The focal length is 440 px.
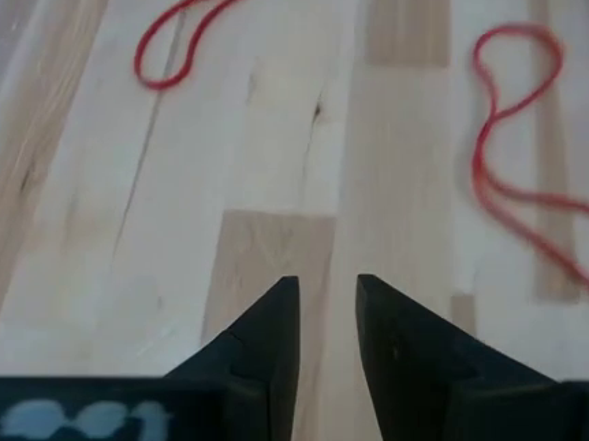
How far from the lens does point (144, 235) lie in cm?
18.3

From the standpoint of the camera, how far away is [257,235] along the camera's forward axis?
0.581ft

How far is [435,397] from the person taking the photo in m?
0.062

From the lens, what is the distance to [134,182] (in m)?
0.193

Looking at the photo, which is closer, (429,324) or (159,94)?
(429,324)

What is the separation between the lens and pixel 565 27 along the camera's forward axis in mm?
194

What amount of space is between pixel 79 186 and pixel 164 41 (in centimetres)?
8.4

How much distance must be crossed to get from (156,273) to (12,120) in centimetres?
11.5

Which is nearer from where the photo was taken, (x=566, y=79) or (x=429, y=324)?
(x=429, y=324)

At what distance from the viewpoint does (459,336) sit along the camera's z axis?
0.073 metres

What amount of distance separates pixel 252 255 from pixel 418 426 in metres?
0.113

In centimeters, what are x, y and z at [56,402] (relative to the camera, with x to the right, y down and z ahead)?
(-1.9, 1.4, 3.5)

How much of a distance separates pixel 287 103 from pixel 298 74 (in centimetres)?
1.6

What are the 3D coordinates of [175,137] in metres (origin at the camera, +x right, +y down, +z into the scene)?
(-0.054, -0.038, 0.199)

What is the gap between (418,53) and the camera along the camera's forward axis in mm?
199

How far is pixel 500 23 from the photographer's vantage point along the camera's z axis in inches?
7.85

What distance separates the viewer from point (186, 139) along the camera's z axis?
198 mm

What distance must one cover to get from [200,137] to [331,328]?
10.1 centimetres

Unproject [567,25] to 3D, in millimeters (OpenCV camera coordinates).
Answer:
(121, -87, 195)

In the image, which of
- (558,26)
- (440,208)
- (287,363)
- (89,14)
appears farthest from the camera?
(89,14)

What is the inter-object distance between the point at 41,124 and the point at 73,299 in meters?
0.091

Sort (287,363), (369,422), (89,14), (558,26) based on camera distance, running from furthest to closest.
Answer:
1. (89,14)
2. (558,26)
3. (369,422)
4. (287,363)

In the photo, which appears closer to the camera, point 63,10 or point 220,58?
point 220,58
